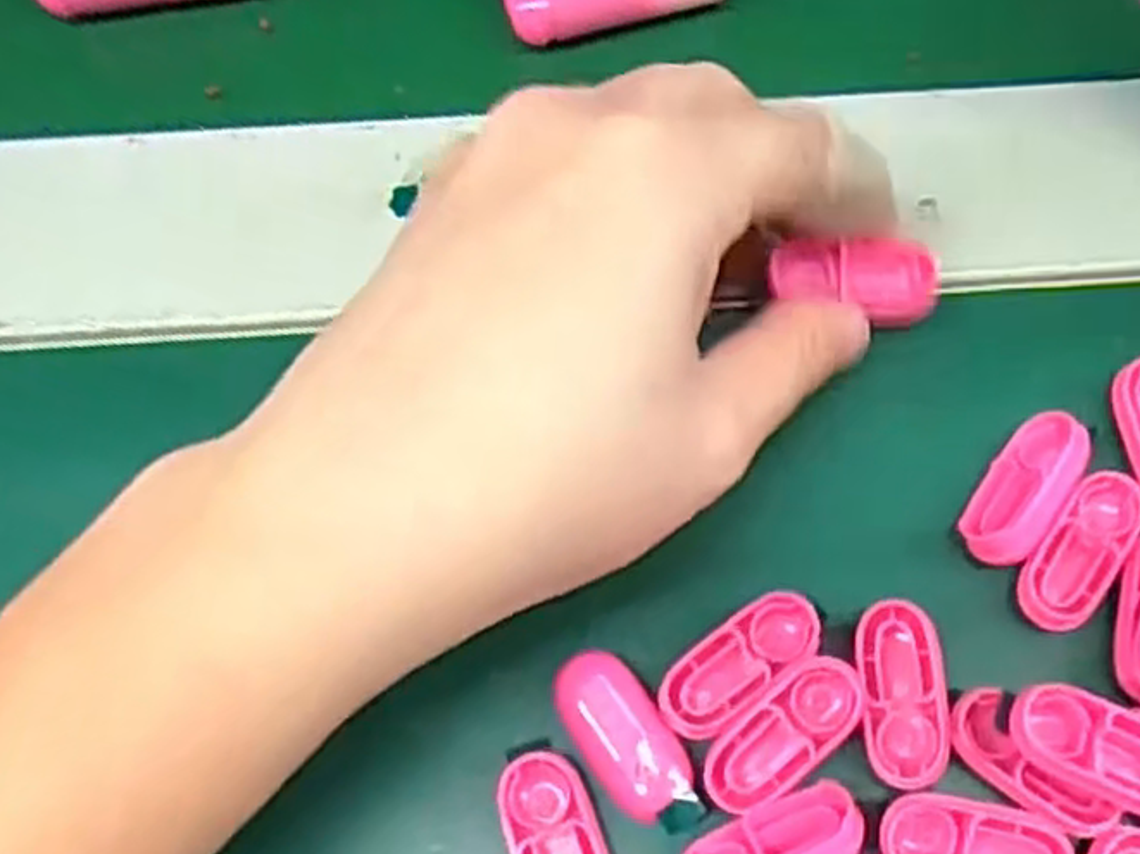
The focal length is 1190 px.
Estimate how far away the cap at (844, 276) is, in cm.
24.2
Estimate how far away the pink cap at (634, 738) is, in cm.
21.8
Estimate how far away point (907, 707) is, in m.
0.221
